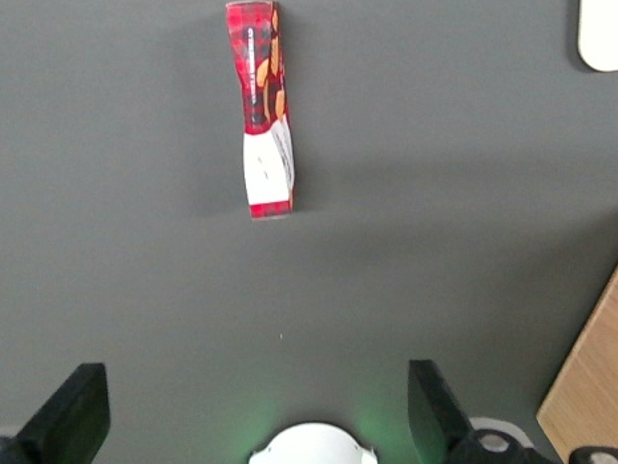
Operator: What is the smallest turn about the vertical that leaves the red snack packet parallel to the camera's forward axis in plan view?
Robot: About 1 degree
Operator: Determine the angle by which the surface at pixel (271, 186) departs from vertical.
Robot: About 88 degrees
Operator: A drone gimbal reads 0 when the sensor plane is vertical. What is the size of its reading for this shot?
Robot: About 67 degrees
